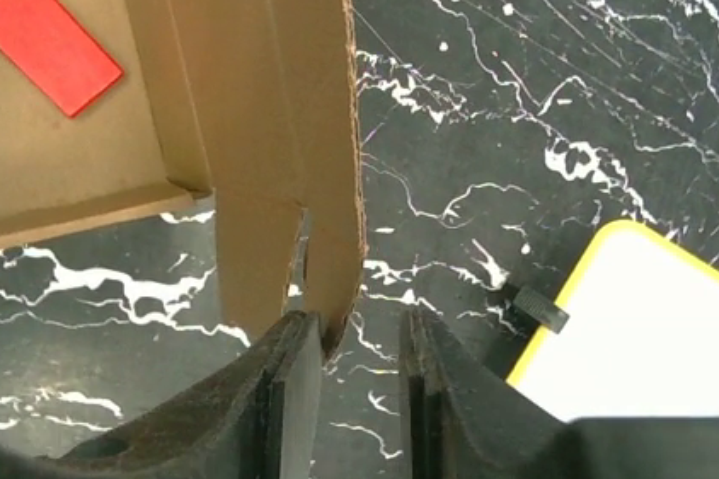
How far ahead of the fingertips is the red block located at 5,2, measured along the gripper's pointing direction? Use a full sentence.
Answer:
In the gripper's forward direction, the gap from the tips to the red block located at 5,2 measures 14.4 cm.
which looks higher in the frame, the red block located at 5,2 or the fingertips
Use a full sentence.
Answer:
In the frame, the red block located at 5,2 appears higher than the fingertips.
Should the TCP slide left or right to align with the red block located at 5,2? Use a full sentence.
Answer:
Measured against the claw, the red block located at 5,2 lies left.
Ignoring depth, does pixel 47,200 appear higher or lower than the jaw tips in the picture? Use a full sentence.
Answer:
In the picture, pixel 47,200 appears higher than the jaw tips.
